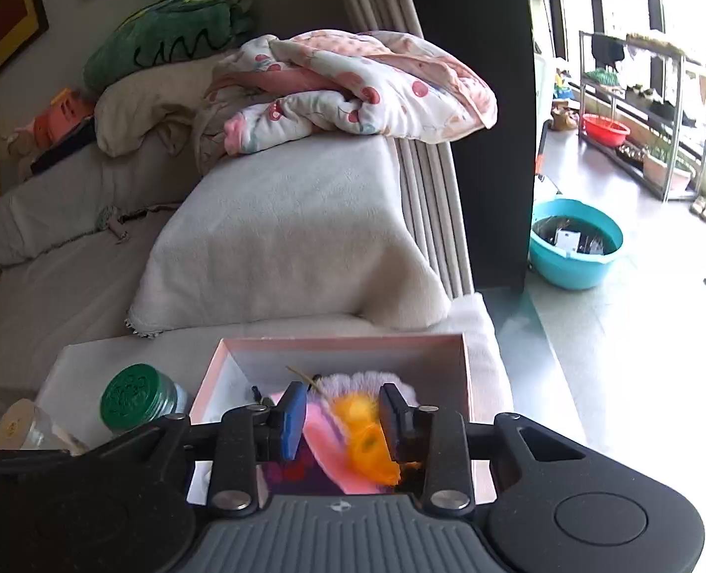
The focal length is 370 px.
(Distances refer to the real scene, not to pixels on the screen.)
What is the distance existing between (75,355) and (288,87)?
18.50 inches

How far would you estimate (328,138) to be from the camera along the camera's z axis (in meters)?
0.415

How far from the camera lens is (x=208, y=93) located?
527mm

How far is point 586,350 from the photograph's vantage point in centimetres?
87.1

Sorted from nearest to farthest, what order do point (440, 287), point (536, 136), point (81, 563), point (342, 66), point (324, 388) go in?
point (81, 563), point (324, 388), point (440, 287), point (342, 66), point (536, 136)

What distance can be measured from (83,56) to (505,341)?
1589mm

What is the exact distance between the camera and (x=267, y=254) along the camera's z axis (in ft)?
1.048

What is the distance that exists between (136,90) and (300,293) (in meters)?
0.756

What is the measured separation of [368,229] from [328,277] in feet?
0.194

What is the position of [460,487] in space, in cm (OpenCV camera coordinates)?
(2.0, 3.6, 5.7)

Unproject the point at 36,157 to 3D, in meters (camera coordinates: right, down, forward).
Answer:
(-1.015, -0.440, 0.816)

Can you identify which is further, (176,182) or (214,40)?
(176,182)

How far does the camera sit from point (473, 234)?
930mm

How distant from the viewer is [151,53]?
655mm

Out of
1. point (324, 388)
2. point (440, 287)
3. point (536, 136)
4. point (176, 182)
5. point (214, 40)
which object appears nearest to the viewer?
point (324, 388)

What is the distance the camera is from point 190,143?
816 millimetres

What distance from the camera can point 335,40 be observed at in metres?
0.476

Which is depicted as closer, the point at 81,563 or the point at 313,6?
the point at 81,563

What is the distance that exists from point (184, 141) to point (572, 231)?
1237 mm

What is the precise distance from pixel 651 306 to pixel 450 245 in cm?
79.3

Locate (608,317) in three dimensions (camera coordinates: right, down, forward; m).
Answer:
(0.782, 0.084, 0.933)

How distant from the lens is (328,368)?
0.941 feet

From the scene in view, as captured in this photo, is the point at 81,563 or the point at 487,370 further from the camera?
the point at 487,370
